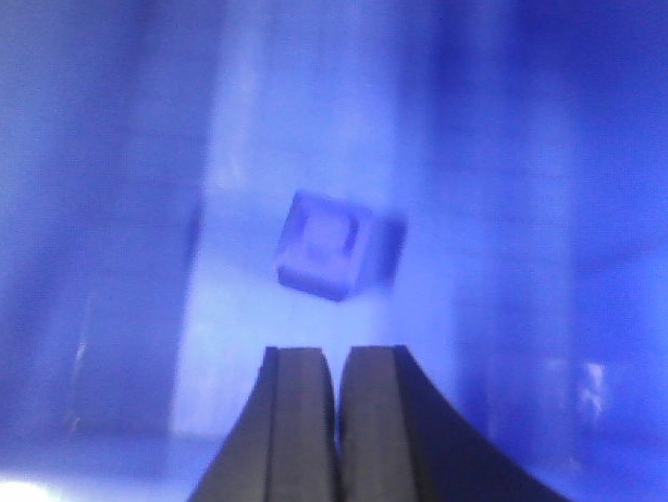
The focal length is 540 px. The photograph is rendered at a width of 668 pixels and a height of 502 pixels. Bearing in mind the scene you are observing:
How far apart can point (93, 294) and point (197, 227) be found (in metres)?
0.074

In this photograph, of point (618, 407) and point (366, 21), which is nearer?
point (618, 407)

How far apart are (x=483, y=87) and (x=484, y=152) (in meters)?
0.056

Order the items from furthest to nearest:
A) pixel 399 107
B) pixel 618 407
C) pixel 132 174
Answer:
pixel 399 107
pixel 132 174
pixel 618 407

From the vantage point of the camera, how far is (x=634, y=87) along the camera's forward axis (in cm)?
32.2

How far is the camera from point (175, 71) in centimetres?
38.4

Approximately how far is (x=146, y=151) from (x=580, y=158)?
0.294m

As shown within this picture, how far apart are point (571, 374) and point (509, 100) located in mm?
201

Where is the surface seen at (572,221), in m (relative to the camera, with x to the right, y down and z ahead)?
(0.161, -0.020, 0.365)

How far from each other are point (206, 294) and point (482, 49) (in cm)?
27.9

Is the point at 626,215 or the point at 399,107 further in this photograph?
the point at 399,107

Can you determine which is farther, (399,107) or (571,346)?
(399,107)

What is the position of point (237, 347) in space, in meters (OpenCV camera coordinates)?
(-0.058, 0.059, 0.330)

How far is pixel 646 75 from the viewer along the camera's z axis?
31.3 cm

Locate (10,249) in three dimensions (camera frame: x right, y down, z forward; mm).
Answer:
(-128, -1, 216)

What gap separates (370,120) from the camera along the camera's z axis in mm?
388

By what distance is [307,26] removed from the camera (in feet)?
1.336

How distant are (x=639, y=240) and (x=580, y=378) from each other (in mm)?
93

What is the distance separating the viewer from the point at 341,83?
0.396 metres

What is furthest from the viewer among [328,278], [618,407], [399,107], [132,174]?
[399,107]

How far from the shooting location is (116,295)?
0.333 meters

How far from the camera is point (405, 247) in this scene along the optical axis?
0.359 meters

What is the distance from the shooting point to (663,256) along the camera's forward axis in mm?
284
